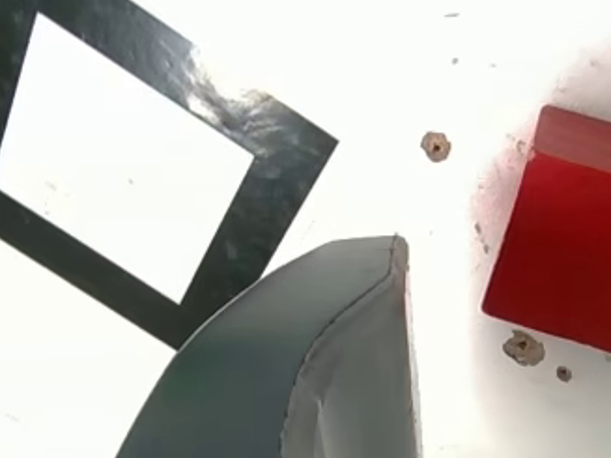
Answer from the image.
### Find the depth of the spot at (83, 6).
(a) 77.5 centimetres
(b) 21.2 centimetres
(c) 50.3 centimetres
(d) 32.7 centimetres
(b) 21.2 centimetres

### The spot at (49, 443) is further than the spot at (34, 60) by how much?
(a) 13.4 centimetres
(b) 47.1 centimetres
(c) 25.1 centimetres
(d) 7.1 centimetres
(d) 7.1 centimetres

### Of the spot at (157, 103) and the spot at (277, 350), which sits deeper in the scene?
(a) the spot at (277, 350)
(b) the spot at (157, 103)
(b) the spot at (157, 103)

